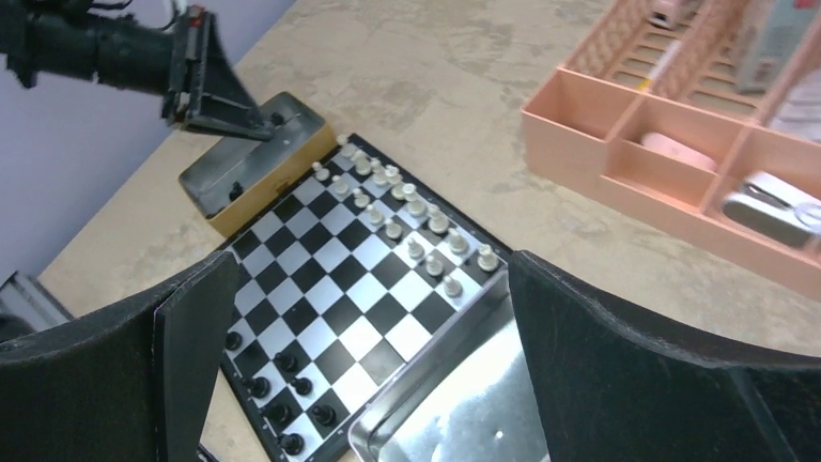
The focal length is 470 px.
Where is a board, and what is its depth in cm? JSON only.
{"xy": [343, 306], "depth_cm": 45.4}
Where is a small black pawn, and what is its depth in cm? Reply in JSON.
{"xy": [290, 440], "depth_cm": 38.9}
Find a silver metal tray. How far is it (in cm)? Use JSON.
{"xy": [451, 413], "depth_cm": 38.3}
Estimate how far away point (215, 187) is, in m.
0.627
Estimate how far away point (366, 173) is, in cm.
53.9
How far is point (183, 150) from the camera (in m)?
0.710
